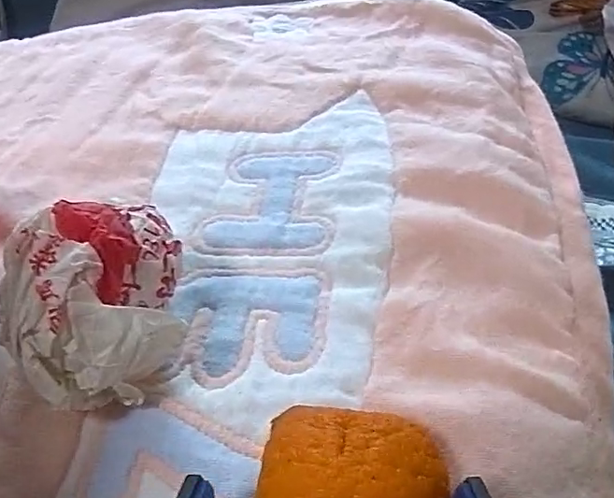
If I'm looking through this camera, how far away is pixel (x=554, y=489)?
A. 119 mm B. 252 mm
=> A. 119 mm
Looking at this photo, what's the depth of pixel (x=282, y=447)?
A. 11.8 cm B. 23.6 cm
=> A. 11.8 cm
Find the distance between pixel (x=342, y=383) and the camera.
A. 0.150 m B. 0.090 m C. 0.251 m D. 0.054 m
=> A. 0.150 m
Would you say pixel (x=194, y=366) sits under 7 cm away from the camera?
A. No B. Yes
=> A. No
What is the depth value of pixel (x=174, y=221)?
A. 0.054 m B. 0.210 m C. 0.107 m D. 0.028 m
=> B. 0.210 m
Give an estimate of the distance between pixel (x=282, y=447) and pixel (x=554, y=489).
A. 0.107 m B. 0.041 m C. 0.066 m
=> C. 0.066 m
